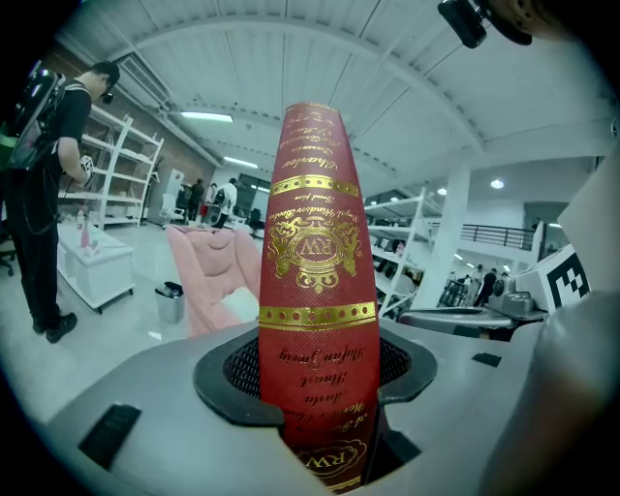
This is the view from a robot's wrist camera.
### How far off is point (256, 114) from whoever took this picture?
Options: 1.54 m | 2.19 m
2.19 m

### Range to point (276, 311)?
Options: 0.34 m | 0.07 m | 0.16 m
0.07 m

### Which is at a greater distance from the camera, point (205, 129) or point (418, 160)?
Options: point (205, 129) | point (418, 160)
point (205, 129)

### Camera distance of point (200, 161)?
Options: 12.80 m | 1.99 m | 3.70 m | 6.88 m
3.70 m

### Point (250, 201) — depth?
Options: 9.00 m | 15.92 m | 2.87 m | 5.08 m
5.08 m

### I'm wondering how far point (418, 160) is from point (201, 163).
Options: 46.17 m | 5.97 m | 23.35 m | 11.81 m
5.97 m

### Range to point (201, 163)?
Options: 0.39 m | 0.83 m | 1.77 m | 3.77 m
3.77 m

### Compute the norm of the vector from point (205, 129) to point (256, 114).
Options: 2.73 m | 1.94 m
1.94 m

